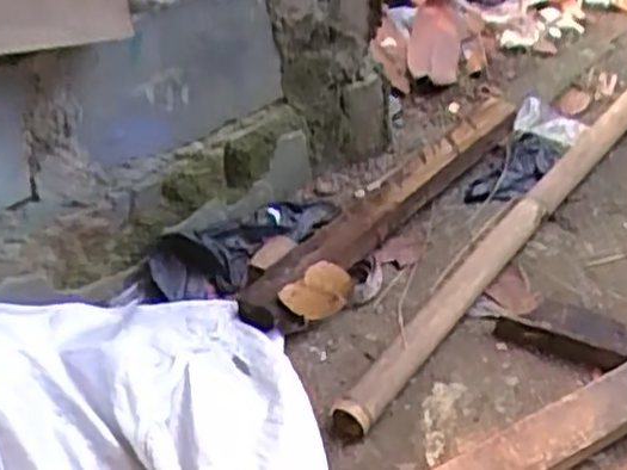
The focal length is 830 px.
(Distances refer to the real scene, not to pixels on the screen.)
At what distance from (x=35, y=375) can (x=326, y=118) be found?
703 millimetres

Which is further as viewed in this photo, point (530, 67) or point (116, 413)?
point (530, 67)

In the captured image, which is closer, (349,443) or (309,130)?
(349,443)

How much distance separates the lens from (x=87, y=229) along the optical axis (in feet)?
3.555

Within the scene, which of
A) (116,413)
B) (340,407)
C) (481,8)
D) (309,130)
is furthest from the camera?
(481,8)

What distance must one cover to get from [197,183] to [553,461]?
2.068ft

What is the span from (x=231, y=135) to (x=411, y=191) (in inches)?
11.49

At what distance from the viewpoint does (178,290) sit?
1150 millimetres

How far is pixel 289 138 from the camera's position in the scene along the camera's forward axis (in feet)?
4.178

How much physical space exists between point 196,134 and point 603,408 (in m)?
0.695

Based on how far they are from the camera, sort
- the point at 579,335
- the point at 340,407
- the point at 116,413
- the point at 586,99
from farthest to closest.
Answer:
the point at 586,99
the point at 579,335
the point at 340,407
the point at 116,413

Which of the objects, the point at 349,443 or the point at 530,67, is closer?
the point at 349,443

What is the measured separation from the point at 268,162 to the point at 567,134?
613 millimetres

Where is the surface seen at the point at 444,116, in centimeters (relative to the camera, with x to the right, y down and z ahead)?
(25.4, -23.0, 159.5)

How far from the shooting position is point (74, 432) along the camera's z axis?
839 mm

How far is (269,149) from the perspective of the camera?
1263 mm

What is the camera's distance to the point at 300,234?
1.260 m

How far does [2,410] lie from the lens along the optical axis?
31.87 inches

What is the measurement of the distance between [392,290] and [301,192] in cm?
28.4

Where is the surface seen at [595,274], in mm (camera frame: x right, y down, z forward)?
(422, 60, 1225)

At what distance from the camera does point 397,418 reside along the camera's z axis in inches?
39.32

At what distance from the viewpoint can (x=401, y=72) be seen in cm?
175.5

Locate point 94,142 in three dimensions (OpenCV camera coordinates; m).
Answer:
(-0.295, -0.125, 1.133)
